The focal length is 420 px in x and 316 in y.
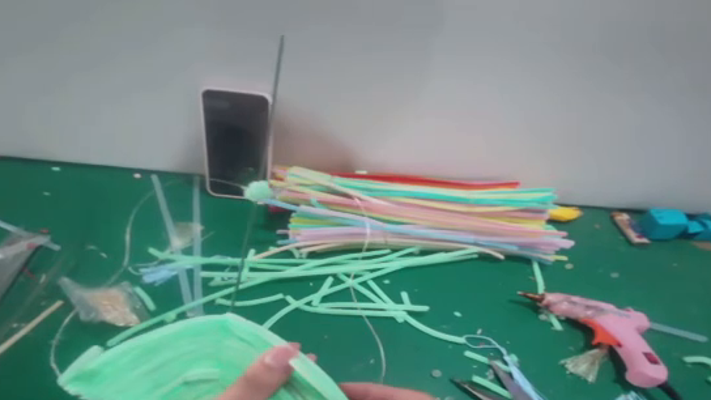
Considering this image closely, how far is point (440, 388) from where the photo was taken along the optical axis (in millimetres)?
308

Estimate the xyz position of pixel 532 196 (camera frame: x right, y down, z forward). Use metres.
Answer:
(0.194, -0.003, 0.475)

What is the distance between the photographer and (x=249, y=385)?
0.602 feet

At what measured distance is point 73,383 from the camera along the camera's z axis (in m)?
0.19

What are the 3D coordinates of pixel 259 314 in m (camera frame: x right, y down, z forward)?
(-0.088, 0.137, 0.360)

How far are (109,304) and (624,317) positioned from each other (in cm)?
46.8

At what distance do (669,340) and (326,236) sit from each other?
1.205 ft

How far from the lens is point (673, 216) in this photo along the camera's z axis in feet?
1.79

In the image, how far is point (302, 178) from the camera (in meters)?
0.46

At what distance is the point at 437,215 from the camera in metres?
0.46

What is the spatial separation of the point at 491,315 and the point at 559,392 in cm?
10.5

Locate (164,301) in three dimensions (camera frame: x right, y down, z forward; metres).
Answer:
(-0.176, 0.123, 0.363)

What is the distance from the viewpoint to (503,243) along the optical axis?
0.46 m

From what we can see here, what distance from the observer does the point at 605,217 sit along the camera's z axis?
0.58 m

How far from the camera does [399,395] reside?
206 mm
